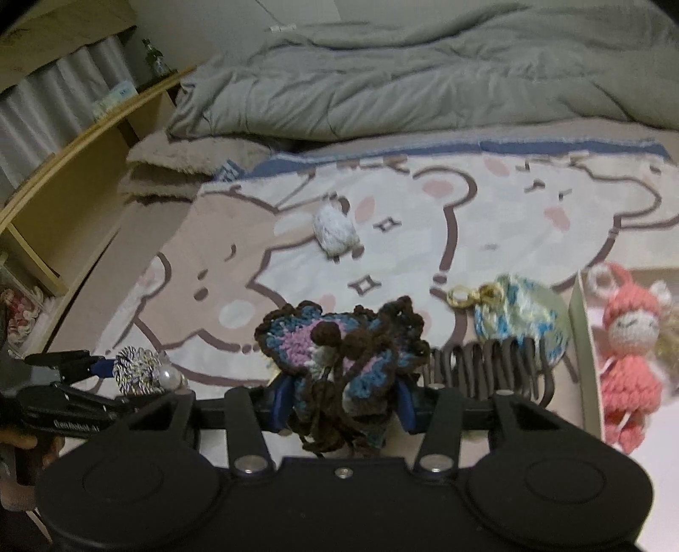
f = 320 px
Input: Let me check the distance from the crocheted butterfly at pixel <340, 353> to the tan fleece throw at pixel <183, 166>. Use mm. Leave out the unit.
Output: 726
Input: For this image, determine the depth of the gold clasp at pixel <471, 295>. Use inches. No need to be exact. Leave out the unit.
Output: 10
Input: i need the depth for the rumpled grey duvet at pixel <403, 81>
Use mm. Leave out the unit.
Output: 567
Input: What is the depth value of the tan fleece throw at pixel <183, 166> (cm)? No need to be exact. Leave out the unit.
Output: 64
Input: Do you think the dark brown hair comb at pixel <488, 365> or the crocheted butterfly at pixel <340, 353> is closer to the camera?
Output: crocheted butterfly
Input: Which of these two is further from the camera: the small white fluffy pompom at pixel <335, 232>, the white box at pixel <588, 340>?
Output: small white fluffy pompom
